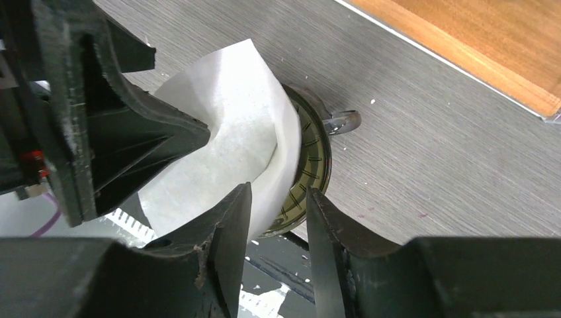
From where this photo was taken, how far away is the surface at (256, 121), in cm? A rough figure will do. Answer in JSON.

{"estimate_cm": 17}

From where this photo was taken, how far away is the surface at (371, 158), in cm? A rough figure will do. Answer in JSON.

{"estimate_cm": 34}

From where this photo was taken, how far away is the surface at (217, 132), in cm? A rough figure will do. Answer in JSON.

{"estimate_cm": 18}

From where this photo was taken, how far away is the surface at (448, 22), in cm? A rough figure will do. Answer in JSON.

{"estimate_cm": 29}

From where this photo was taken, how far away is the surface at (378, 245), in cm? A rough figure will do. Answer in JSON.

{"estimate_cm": 7}

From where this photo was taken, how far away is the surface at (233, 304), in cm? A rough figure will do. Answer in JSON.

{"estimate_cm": 10}

